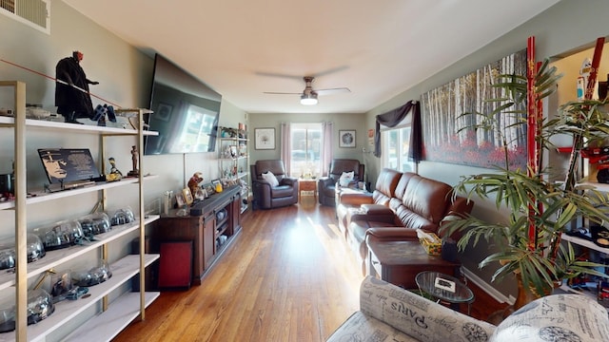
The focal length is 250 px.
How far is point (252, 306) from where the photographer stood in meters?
2.24

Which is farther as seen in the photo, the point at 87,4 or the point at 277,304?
the point at 277,304

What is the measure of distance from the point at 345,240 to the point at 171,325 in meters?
2.40

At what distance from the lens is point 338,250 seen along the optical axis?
3445 mm

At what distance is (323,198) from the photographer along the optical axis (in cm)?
617

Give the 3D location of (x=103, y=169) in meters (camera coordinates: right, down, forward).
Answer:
(-1.58, -0.01, 1.99)

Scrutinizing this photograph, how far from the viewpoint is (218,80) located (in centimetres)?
352

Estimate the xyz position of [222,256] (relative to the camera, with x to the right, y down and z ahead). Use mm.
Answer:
(-1058, 1095, 3258)

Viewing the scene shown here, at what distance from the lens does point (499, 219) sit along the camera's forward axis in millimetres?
2260

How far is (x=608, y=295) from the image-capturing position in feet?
4.65

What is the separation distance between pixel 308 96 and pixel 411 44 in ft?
4.58

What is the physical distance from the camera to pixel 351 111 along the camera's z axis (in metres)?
6.70

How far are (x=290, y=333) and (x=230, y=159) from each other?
3.73 metres

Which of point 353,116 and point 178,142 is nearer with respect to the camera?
point 178,142

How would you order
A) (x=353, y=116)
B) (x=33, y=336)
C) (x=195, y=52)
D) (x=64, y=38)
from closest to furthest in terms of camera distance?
(x=33, y=336) < (x=64, y=38) < (x=195, y=52) < (x=353, y=116)

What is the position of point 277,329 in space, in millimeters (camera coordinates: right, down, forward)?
(-209, 1223, 1956)

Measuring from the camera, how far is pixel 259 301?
2314 mm

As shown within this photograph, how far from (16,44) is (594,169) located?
11.0 feet

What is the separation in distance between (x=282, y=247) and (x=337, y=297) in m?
1.36

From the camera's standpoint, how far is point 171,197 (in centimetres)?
293

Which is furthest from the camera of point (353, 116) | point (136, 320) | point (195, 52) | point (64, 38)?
point (353, 116)

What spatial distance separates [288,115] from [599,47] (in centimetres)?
601

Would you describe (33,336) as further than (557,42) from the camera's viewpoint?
No
